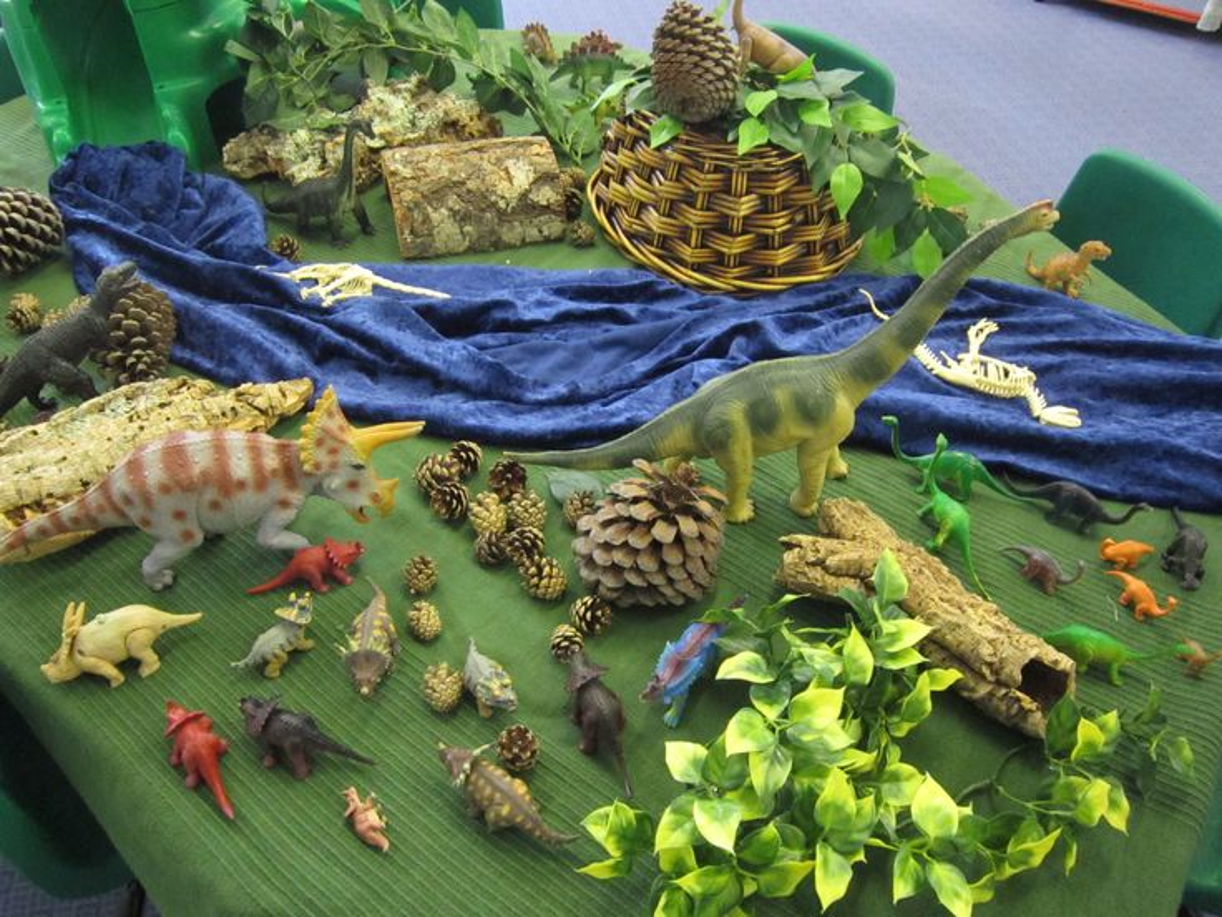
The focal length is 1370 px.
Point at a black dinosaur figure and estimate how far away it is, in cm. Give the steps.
Location: (1076, 504)
Endpoints: (1006, 482), (1151, 509)
Size in the image = √((1151 - 1006)² + (509 - 482)²) = 147 px
True size ≈ 11.5 cm
Depth = focal length × true size / size in the image = 1370 × 11.5 / 147 = 107.2 cm
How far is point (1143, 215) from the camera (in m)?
1.340
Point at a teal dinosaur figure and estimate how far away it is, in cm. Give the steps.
Location: (797, 391)
Endpoints: (518, 460), (1056, 216)
Size in the image = √((1056 - 518)² + (460 - 216)²) = 591 px
True size ≈ 42.1 cm
Depth = focal length × true size / size in the image = 1370 × 42.1 / 591 = 97.6 cm
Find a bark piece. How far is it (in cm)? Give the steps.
Location: (940, 605)
Endpoints: (787, 535), (1060, 698)
Size in the image = √((1060 - 787)² + (698 - 535)²) = 318 px
True size ≈ 21.7 cm
Depth = focal length × true size / size in the image = 1370 × 21.7 / 318 = 93.5 cm
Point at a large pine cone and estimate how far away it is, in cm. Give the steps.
Location: (653, 539)
Endpoints: (585, 582), (721, 494)
Size in the image = √((721 - 585)² + (582 - 494)²) = 162 px
True size ≈ 11.4 cm
Depth = focal length × true size / size in the image = 1370 × 11.4 / 162 = 96.4 cm
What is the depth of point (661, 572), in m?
0.973
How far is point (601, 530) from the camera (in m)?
0.973
